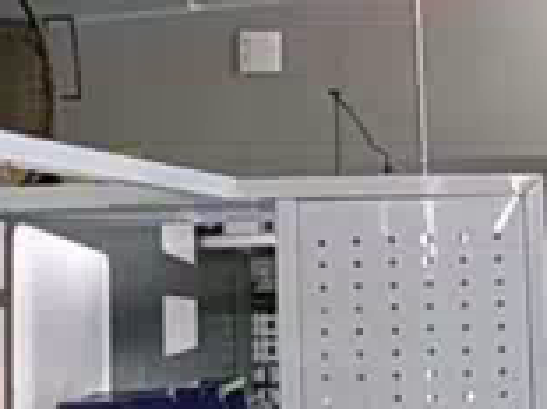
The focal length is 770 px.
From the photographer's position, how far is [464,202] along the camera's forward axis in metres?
0.544

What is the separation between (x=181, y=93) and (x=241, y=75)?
18.6cm

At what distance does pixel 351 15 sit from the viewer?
2319 mm

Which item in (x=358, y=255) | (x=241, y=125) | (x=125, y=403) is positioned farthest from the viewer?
(x=241, y=125)

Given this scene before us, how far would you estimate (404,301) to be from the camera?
534 millimetres

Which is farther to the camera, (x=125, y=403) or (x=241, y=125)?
(x=241, y=125)

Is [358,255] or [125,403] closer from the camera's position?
[358,255]

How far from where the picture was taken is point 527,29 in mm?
2272

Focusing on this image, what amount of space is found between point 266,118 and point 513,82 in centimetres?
72.1

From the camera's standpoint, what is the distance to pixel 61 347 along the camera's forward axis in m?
1.473

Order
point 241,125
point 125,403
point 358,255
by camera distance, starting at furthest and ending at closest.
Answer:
point 241,125 > point 125,403 > point 358,255

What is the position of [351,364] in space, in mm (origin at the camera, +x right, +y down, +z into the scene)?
(54, 113, 528)

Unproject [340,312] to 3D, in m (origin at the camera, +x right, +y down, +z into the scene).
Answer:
(0.047, 0.076, 0.533)

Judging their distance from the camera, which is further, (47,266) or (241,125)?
(241,125)

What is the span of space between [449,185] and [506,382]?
0.472 feet

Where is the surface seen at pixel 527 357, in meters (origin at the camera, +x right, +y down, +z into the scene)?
(0.177, 0.108, 0.528)

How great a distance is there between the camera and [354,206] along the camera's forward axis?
1.782ft

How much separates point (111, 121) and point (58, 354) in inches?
40.56

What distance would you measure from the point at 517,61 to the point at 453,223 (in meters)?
1.863

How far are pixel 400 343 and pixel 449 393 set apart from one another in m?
0.049

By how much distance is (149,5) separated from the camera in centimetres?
237.1

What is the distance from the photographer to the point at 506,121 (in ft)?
7.357

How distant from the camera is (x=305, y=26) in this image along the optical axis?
232.5 cm
